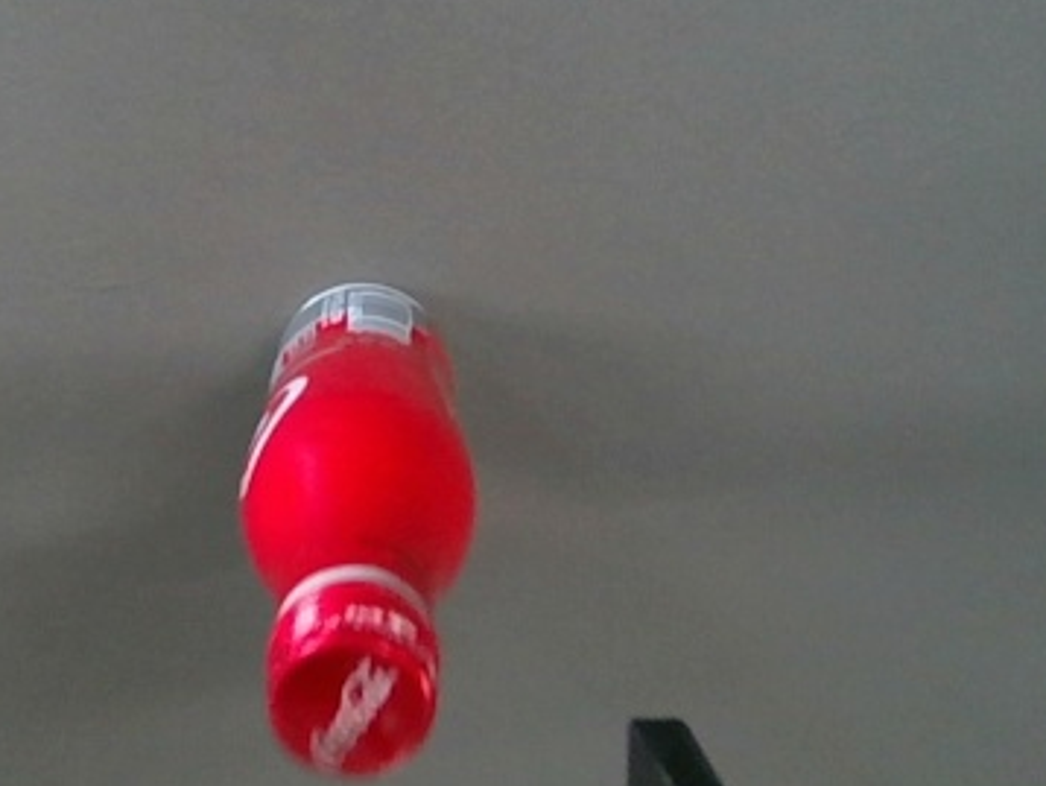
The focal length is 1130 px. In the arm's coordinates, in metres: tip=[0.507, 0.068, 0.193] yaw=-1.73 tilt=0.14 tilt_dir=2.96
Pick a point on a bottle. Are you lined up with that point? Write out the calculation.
Bottle: at (357, 501)
Where the gripper would land: (291, 681)
Offset right in the picture ≈ 0.010 m
Offset up in the picture ≈ 0.013 m
Picture right, in the arm's axes = (cos(yaw), sin(yaw)) = (cos(-1.73), sin(-1.73)) = (-0.159, -0.987)
Picture up, in the arm's axes = (-sin(yaw), cos(yaw)) = (0.987, -0.159)
Move = offset right × picture right + offset up × picture up = 0.010 × (-0.159, -0.987) + 0.013 × (0.987, -0.159) = (0.011, -0.012) m
New position = tip + move = (0.507, 0.068) + (0.011, -0.012) = (0.518, 0.056) m
Length of the move = √(0.011² + (-0.012)²) = 0.016 m
Lined up (within 0.02 m)? 0.016 < 0.02, so yes
